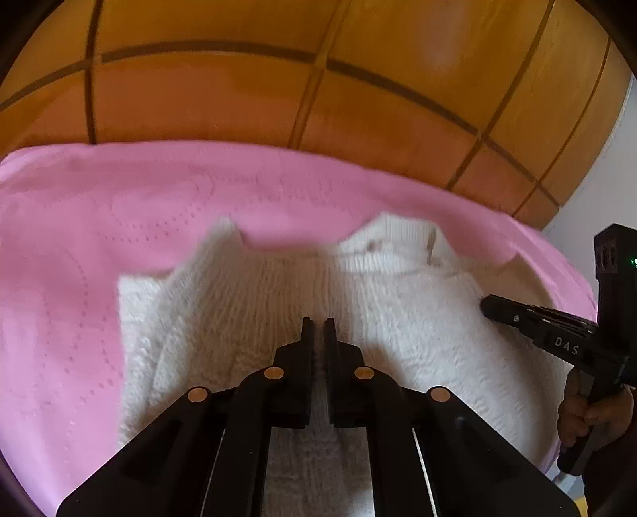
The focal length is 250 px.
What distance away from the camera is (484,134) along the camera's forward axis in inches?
15.68

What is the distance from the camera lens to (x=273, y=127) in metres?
0.353

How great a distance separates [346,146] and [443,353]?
0.373m

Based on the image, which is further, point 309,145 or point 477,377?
point 309,145

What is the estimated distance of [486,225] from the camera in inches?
18.54

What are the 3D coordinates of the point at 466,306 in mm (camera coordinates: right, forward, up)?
(142, 207, -42)

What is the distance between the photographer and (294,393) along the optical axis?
2.97 inches

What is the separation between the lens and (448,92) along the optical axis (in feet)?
1.054

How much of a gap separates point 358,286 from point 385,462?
0.151 meters

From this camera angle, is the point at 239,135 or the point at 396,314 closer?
the point at 396,314

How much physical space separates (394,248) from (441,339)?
0.102 m

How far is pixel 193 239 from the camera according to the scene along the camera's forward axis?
0.687 feet

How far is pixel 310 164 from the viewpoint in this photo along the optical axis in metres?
0.363

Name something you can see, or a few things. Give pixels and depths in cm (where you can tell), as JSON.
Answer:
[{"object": "pink quilted cover", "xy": [72, 247]}, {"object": "white knitted sweater", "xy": [247, 294], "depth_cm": 16.8}]

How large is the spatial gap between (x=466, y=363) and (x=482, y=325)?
0.052m

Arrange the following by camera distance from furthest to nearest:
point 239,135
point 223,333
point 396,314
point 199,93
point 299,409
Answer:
point 239,135
point 199,93
point 396,314
point 223,333
point 299,409

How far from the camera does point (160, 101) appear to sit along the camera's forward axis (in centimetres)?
25.8

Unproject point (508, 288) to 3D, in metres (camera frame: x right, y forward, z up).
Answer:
(0.252, 0.258, -0.033)
